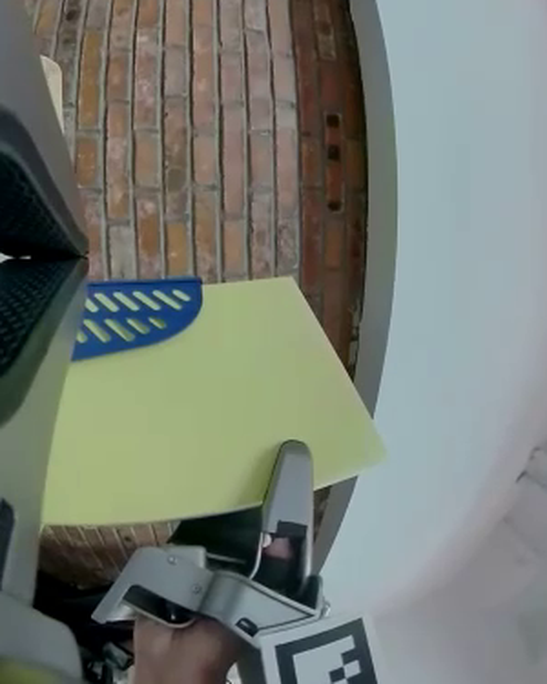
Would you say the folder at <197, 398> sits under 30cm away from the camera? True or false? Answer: true
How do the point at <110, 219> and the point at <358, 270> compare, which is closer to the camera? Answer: the point at <110, 219>
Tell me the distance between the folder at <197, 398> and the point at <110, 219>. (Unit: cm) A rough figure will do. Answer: 41cm
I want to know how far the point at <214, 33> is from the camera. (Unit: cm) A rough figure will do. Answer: 32cm
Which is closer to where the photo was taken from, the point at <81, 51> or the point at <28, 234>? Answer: the point at <28, 234>
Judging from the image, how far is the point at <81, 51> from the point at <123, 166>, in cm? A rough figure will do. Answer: 27cm
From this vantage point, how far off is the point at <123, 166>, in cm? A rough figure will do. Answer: 39cm
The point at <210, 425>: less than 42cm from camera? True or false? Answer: true
